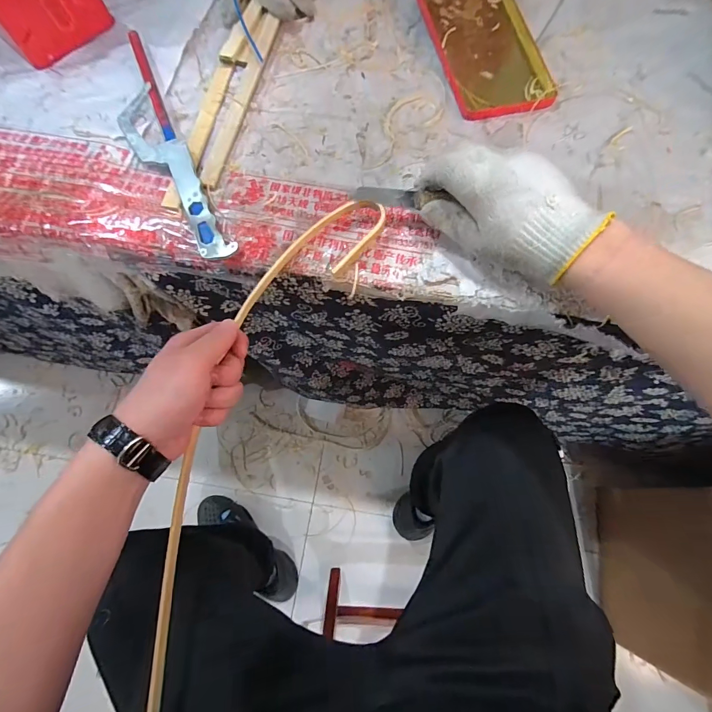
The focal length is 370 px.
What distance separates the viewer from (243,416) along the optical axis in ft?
3.301

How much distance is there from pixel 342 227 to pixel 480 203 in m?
0.131

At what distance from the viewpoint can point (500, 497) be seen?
440mm

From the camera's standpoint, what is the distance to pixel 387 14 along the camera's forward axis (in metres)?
0.474

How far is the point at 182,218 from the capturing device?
359 mm

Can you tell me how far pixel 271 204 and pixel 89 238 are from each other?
0.177m

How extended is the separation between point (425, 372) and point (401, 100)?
0.383m

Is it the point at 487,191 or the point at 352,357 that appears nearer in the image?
the point at 487,191

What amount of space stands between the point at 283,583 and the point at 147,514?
359mm

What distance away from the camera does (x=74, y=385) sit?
1068 millimetres

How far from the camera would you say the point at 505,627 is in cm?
39.0

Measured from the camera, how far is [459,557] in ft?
1.403

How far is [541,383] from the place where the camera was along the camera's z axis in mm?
540

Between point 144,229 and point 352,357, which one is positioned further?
point 352,357

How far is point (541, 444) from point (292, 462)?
2.185 ft

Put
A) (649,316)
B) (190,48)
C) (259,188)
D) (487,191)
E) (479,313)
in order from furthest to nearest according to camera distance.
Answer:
(190,48), (259,188), (479,313), (487,191), (649,316)

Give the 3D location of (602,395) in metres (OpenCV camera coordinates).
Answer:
(0.347, 0.055, 0.519)

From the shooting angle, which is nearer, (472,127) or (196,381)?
(196,381)

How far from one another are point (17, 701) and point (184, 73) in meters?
0.575

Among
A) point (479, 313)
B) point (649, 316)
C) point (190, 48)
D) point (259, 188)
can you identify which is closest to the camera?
point (649, 316)

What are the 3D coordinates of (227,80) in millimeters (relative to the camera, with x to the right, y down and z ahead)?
(-150, -321, 430)

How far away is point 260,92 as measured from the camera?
42.3 centimetres

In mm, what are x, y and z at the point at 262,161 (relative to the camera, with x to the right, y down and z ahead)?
(-99, -207, 392)
